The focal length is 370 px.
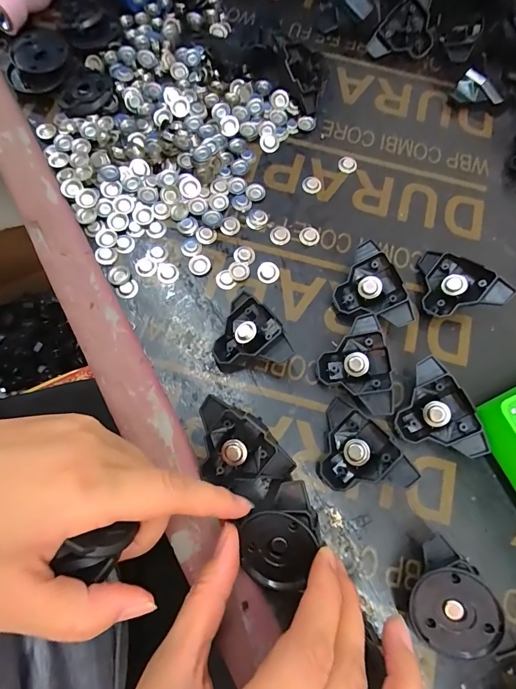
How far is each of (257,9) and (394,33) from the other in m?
0.119

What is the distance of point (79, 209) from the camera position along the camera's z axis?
25.8 cm

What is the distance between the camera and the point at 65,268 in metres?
0.240

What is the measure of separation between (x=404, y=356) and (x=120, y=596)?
20.3 cm

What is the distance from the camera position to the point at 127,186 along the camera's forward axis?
0.264 meters

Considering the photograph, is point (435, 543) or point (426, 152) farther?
point (426, 152)

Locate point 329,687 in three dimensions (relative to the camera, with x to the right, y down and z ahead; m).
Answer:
(0.026, 0.126, 0.136)

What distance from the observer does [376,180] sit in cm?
28.3

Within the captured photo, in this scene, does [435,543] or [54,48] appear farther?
[54,48]

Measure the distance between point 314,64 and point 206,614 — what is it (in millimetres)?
380

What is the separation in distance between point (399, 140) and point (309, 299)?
158mm

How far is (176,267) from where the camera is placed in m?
0.254

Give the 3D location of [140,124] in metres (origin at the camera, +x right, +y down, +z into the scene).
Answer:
(-0.089, -0.166, 0.280)

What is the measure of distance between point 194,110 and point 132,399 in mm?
223

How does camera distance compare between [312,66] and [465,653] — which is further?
[312,66]

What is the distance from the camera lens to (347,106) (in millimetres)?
301

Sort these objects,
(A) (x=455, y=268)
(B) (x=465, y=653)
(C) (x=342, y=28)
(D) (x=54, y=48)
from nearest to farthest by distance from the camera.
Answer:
(B) (x=465, y=653), (A) (x=455, y=268), (D) (x=54, y=48), (C) (x=342, y=28)

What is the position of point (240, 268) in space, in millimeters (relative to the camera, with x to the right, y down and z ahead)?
(-12, -52, 254)

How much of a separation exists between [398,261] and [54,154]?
0.853 feet

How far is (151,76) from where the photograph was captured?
293mm

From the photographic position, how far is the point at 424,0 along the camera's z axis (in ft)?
1.008

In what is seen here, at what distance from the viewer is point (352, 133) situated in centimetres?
29.4

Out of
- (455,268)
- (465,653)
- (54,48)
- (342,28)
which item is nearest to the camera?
(465,653)
